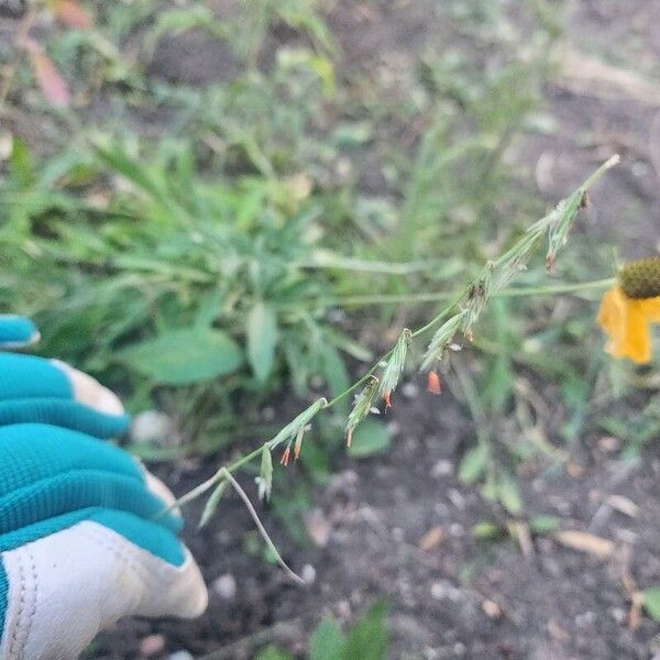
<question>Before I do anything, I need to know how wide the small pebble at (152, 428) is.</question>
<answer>0.023 metres, roughly.</answer>
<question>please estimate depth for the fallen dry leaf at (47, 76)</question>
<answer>Depth: 0.676 metres.</answer>
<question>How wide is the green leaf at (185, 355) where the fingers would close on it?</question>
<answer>Just about 0.030 metres.</answer>
